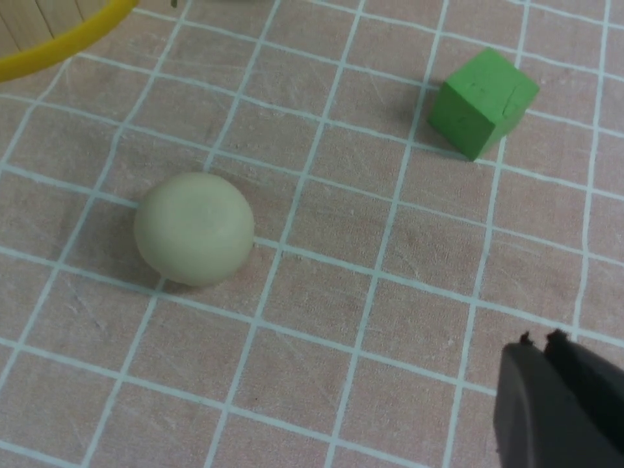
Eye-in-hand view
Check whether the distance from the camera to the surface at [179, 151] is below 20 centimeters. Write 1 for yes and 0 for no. 0
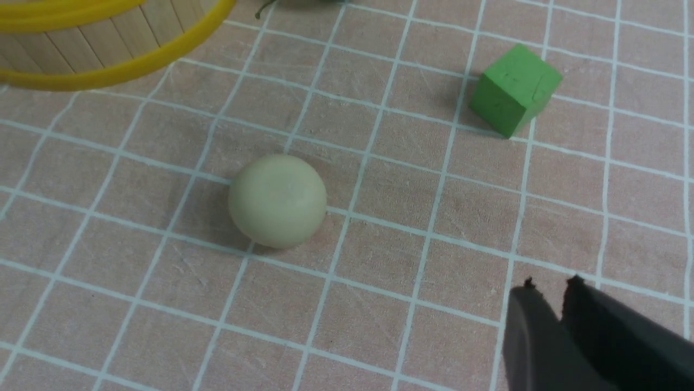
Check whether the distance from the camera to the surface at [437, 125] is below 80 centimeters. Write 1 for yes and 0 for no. 1
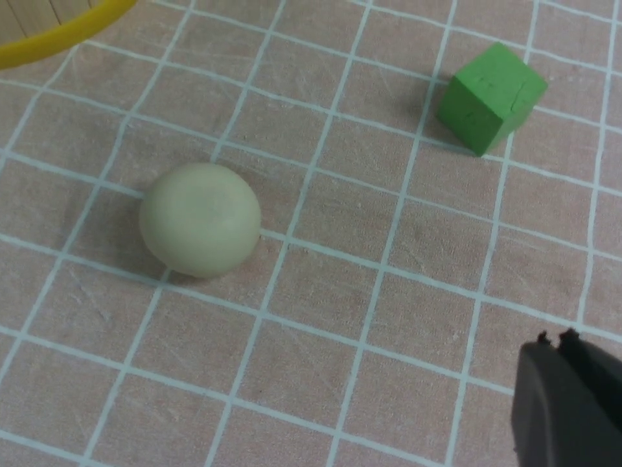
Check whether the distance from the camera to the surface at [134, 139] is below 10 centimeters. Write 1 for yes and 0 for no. 0
